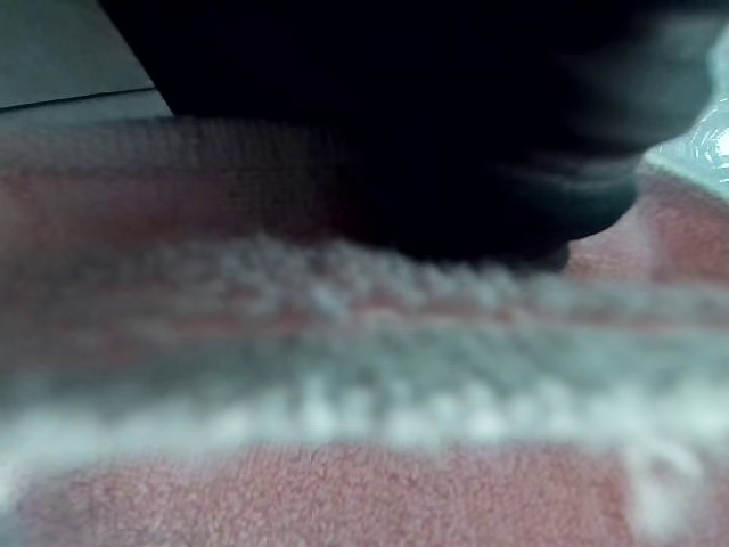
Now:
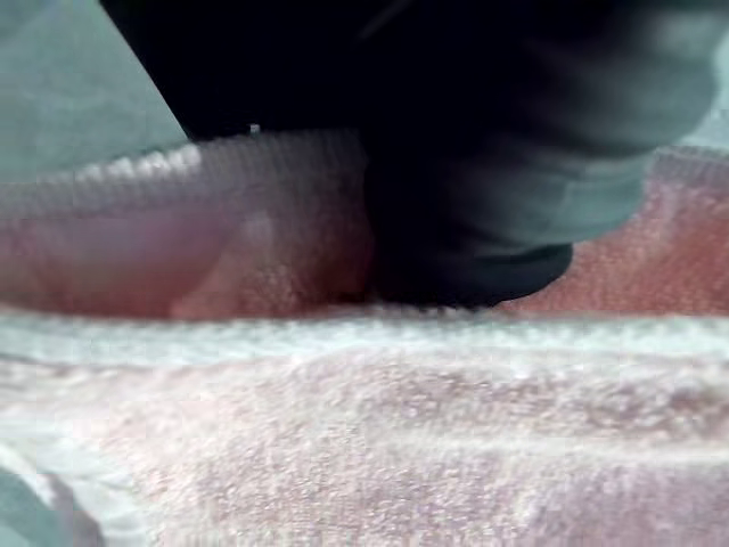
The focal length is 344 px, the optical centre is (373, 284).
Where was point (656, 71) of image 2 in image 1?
on the gripper
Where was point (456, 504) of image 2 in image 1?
out of view
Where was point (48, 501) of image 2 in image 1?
out of view
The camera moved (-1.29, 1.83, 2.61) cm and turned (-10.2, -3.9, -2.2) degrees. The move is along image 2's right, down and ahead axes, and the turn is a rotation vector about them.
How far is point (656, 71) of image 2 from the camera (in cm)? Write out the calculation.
In image 1: it moves with the camera, so can't triangulate
Depth ≈ 4.4 cm
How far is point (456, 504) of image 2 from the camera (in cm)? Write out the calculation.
In image 1: out of view, so can't triangulate
Depth ≈ 7.1 cm
